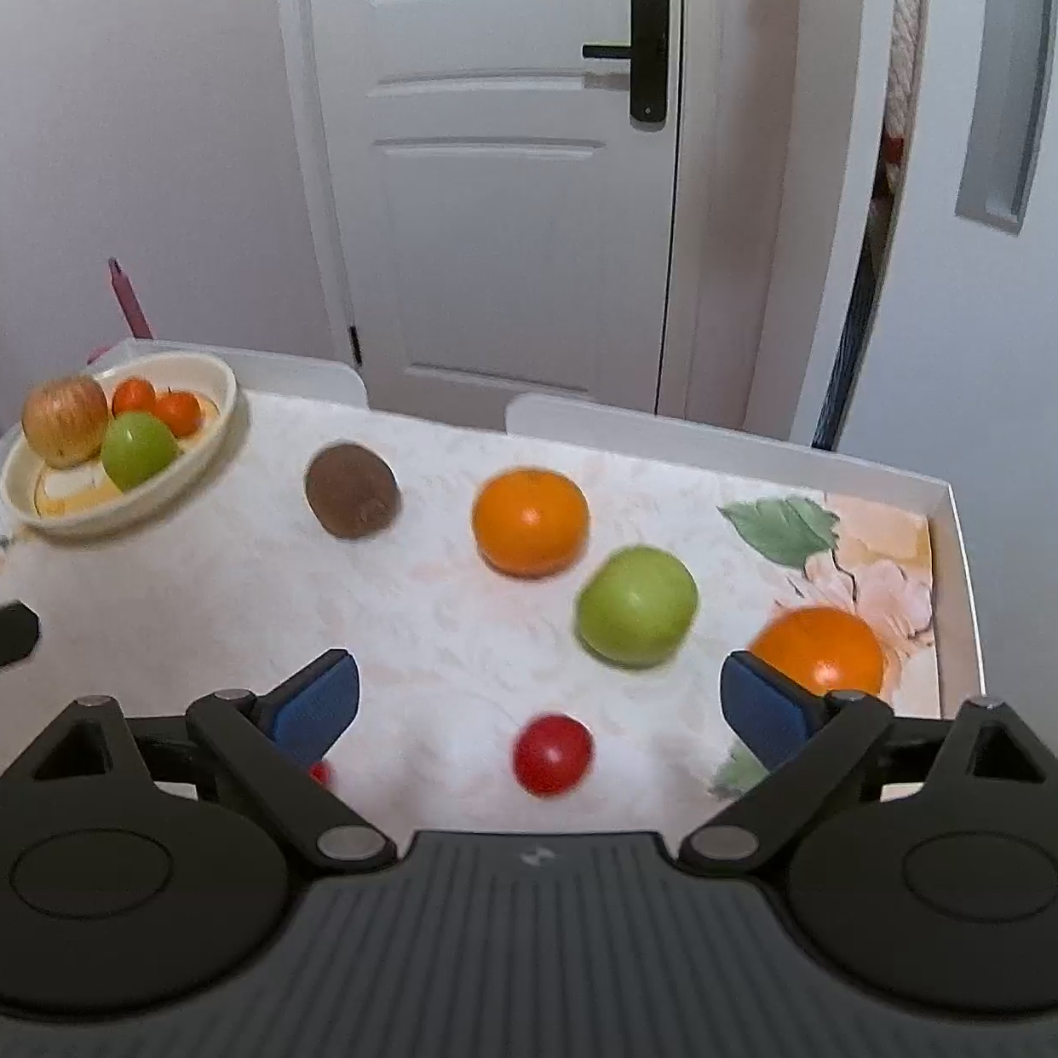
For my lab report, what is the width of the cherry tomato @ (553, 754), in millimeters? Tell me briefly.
Width-wise, the cherry tomato @ (553, 754) comes in at 32 mm.
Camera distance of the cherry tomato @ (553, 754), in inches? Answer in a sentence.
Measured from the camera, the cherry tomato @ (553, 754) is 9.0 in away.
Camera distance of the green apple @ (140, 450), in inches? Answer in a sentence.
The z-distance from the camera to the green apple @ (140, 450) is 13.6 in.
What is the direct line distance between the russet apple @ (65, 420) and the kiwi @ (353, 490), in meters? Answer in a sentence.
From the russet apple @ (65, 420) to the kiwi @ (353, 490) it is 0.245 m.
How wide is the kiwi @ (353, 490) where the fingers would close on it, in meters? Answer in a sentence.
A grasp on the kiwi @ (353, 490) requires a jaw opening of about 0.051 m.
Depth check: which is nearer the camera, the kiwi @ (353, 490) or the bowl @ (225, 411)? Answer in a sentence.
Comparing the kiwi @ (353, 490) and the bowl @ (225, 411), the smaller distance from the camera belongs to the kiwi.
